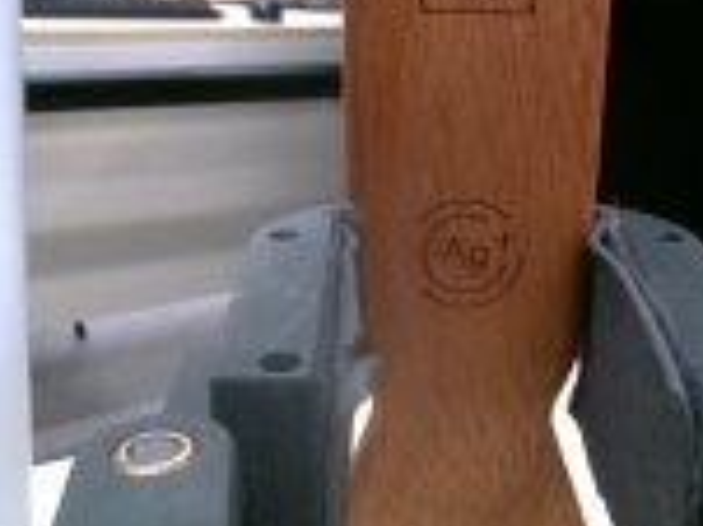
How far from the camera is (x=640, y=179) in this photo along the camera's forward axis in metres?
1.63

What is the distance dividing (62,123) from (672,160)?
98.1 centimetres

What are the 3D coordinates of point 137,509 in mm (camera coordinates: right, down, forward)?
(-13, 16, 65)

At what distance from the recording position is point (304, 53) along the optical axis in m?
1.72

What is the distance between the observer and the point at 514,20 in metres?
0.10

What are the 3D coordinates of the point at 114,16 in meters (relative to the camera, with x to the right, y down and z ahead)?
(-0.413, -0.431, 1.758)

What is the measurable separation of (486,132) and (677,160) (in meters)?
1.56

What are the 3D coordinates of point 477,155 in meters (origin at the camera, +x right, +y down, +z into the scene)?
(0.013, -0.011, 0.103)

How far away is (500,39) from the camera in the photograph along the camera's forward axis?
0.325 feet

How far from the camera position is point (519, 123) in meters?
0.10

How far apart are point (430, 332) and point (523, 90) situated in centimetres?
2.7

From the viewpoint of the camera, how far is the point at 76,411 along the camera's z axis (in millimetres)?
1925

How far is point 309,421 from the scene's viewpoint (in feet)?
0.25

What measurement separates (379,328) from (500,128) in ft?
0.08

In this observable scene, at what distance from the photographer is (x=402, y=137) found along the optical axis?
0.10 m

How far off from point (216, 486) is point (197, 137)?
70.96 inches

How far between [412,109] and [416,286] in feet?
0.06

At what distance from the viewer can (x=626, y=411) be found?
0.302 ft
